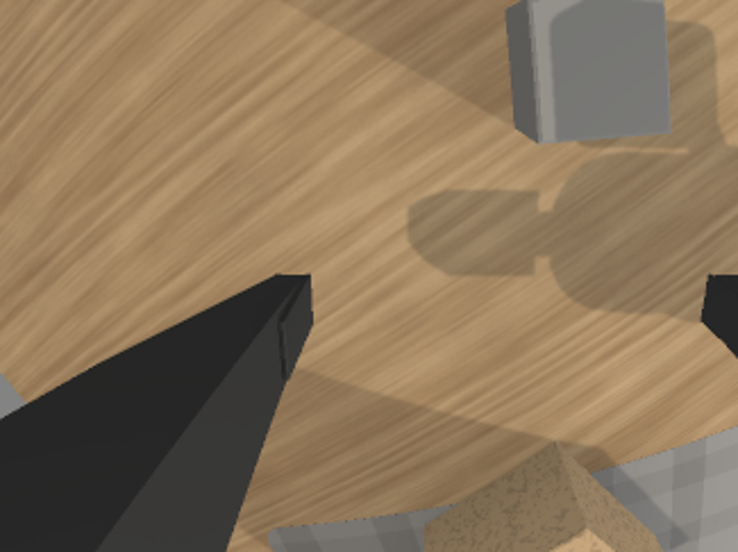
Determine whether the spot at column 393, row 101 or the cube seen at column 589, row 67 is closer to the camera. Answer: The cube seen at column 589, row 67.
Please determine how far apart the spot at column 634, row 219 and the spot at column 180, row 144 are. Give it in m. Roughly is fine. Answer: 0.18 metres.
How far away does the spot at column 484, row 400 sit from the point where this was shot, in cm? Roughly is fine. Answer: 24 centimetres.
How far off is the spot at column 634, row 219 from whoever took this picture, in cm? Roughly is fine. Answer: 20 centimetres.
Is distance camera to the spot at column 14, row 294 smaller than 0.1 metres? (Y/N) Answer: N.
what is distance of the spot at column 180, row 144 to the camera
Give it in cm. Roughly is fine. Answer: 21 centimetres.
